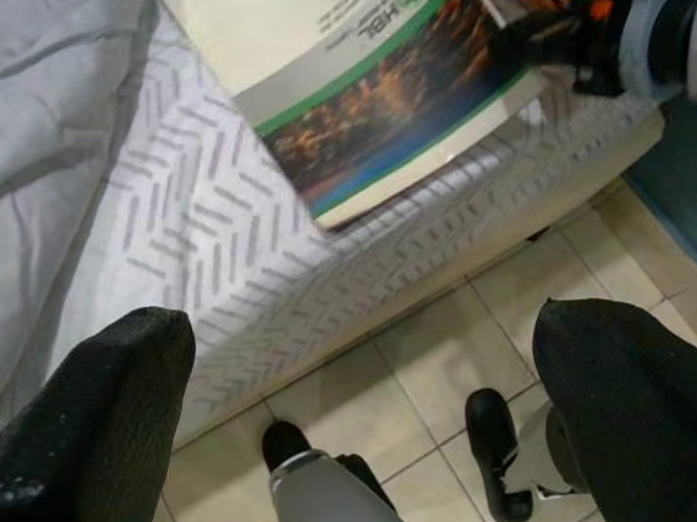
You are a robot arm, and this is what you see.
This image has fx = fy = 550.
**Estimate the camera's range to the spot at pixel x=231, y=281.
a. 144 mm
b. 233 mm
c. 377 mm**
c.

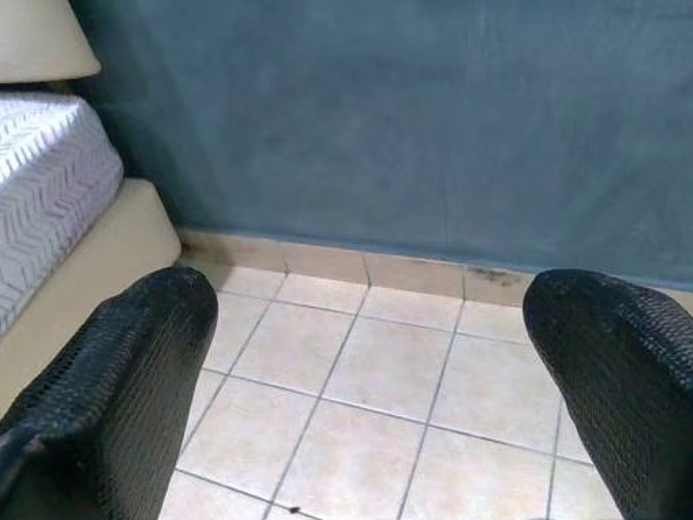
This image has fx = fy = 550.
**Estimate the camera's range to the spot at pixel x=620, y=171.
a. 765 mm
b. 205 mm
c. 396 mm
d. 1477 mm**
a.

